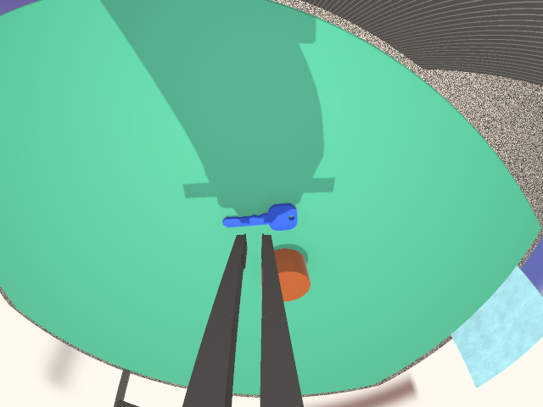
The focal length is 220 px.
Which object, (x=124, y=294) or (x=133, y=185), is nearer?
(x=133, y=185)

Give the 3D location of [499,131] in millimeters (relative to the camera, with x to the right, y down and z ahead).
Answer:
(1435, -452, 810)

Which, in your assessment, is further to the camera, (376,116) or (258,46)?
(376,116)

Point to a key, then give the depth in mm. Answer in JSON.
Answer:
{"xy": [271, 218], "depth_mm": 146}

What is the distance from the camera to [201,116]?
11.4 cm

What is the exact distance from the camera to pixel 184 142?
0.121 metres

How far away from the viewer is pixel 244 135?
0.122 meters

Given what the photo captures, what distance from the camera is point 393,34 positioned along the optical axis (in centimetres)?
53.9

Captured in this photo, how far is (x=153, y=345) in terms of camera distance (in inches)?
10.26

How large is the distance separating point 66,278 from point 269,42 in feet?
1.075

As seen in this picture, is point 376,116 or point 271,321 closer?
point 271,321

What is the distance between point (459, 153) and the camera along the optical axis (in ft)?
0.429

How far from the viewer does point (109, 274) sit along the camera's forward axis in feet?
0.580

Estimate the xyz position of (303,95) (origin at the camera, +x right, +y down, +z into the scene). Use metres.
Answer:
(0.018, -0.060, 0.112)

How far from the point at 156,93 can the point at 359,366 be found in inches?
21.32

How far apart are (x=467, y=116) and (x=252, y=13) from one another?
130.3cm

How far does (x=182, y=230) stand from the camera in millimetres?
152

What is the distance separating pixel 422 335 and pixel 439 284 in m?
0.197

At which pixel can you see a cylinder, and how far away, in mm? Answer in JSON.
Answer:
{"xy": [291, 274], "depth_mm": 146}
